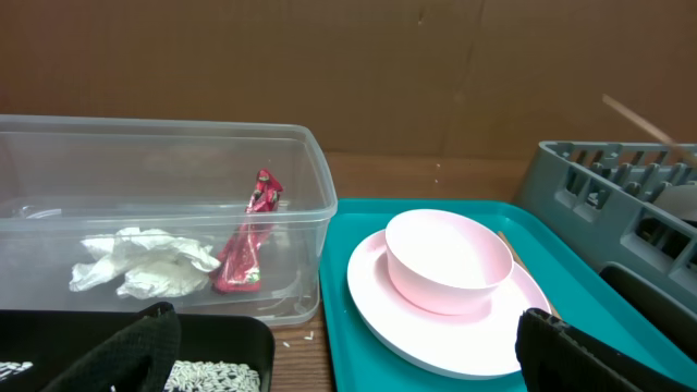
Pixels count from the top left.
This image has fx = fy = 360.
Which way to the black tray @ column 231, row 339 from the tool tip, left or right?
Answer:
left
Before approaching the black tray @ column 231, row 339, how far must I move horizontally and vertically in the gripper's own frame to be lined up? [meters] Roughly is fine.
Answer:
left by 0.08 meters, down by 0.13 meters
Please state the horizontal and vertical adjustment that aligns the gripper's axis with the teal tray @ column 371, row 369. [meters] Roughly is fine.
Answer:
right by 0.02 meters, down by 0.16 meters
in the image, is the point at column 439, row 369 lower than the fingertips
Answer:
yes
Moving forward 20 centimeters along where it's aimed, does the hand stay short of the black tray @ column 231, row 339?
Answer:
no
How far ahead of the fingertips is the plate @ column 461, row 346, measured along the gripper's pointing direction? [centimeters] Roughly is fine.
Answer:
13 centimeters
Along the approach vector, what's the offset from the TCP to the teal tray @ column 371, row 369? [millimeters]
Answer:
112 millimeters
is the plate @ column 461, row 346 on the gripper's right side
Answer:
yes
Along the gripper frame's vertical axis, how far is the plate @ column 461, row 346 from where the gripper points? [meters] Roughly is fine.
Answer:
down by 0.16 meters
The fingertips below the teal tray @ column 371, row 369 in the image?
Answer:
no
